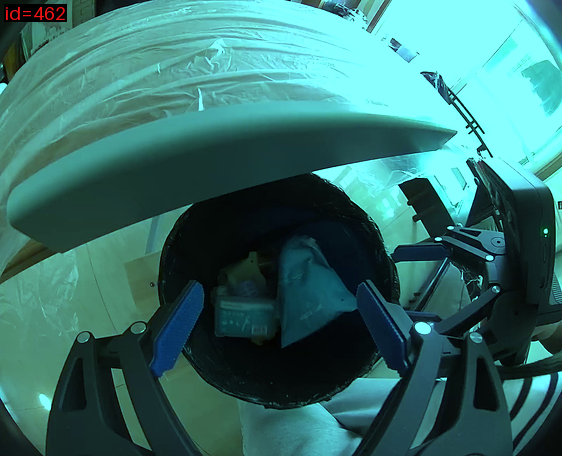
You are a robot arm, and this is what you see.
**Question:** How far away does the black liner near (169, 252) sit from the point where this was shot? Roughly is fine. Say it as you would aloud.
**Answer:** sixteen centimetres

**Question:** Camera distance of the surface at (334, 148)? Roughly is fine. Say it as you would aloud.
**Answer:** nine centimetres

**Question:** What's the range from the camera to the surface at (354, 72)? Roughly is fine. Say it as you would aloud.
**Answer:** thirteen centimetres

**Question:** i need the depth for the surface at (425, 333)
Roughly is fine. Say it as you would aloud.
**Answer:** six centimetres

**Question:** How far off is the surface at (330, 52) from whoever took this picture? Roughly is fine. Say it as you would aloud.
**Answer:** fourteen centimetres

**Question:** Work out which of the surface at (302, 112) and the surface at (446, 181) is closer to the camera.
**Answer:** the surface at (302, 112)

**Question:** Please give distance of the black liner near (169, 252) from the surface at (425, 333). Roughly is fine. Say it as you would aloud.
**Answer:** eighteen centimetres

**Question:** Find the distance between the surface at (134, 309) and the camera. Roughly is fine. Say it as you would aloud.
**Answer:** sixty-six centimetres

